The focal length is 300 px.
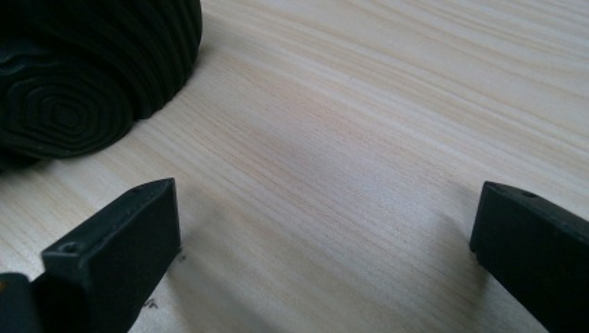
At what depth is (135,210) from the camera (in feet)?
0.210

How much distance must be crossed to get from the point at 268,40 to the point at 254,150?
0.058m

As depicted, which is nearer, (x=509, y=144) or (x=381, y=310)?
(x=381, y=310)

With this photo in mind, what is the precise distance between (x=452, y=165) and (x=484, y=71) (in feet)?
0.171

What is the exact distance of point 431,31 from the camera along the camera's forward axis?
0.142 meters

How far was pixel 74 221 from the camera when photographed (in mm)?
102

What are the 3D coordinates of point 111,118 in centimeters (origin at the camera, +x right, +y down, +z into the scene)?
(-6.5, -1.7, 10.7)

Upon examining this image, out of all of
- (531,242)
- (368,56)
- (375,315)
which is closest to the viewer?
(531,242)

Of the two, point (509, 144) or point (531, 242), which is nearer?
point (531, 242)

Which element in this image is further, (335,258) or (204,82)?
(204,82)

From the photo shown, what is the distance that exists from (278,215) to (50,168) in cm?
8.7

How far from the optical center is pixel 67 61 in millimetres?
87

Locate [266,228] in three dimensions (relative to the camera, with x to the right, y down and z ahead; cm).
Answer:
(-0.9, 2.1, 10.1)

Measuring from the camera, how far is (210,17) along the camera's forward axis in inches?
5.79

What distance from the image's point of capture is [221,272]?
0.311 ft

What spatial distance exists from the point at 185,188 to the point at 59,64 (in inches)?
2.03

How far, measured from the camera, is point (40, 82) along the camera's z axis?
85 millimetres

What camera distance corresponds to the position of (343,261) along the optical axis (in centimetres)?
9.6

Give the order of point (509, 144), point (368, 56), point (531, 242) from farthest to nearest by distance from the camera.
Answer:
point (368, 56) → point (509, 144) → point (531, 242)

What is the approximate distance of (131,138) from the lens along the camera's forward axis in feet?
0.383

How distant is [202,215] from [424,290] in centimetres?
7.5

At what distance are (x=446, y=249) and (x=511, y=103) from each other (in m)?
0.071

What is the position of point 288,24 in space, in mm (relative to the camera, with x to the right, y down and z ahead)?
(-3, -68, 145)
